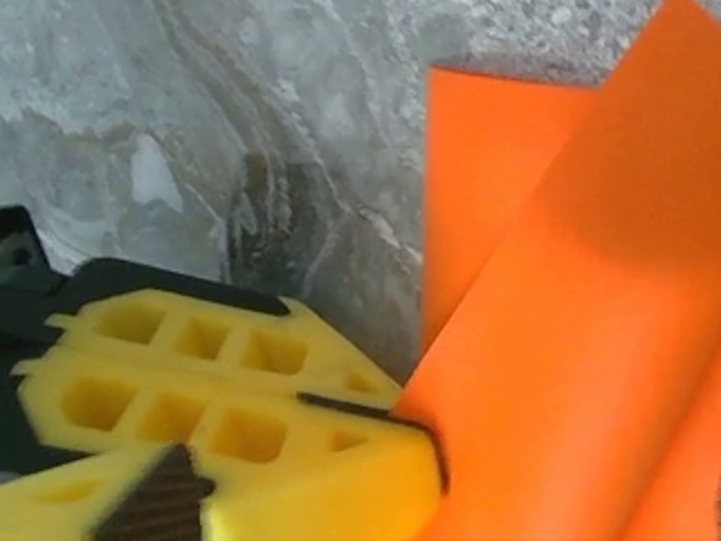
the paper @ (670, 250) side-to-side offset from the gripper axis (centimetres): right: 2.6
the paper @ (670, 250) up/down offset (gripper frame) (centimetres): up: 1.5
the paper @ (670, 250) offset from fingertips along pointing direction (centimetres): 2.3
